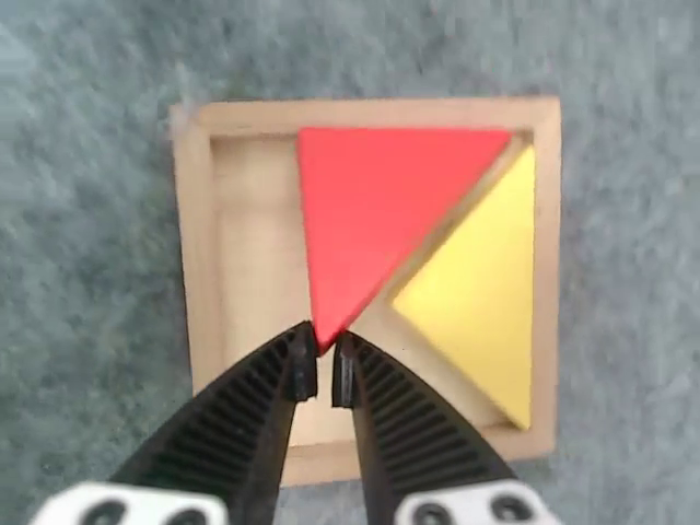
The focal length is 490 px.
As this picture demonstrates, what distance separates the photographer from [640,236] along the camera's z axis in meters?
0.18

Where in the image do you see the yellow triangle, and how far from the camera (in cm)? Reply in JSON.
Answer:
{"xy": [481, 295], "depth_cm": 16.4}

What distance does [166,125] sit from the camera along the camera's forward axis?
148 mm

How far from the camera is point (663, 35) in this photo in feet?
0.56

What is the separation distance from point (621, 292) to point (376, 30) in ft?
0.42

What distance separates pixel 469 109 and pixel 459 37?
25 millimetres

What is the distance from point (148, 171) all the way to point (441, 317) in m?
0.10

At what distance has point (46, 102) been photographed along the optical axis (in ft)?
0.46

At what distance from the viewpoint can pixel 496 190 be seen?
0.16 meters

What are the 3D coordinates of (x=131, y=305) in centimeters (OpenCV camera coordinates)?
(-7.1, 1.3, 15.4)

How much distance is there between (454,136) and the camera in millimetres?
150

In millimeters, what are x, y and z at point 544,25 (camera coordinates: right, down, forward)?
(60, -78, 164)

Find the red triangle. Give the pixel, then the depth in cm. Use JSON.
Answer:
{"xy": [373, 209], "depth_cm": 14.0}

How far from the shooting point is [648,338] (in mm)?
190

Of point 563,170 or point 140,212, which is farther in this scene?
point 563,170

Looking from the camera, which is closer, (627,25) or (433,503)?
(433,503)

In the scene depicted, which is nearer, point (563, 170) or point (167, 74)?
point (167, 74)

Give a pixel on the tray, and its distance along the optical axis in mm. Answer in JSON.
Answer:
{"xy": [548, 273], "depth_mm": 168}

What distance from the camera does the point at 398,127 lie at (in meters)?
0.15

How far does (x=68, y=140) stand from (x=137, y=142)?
0.062 ft
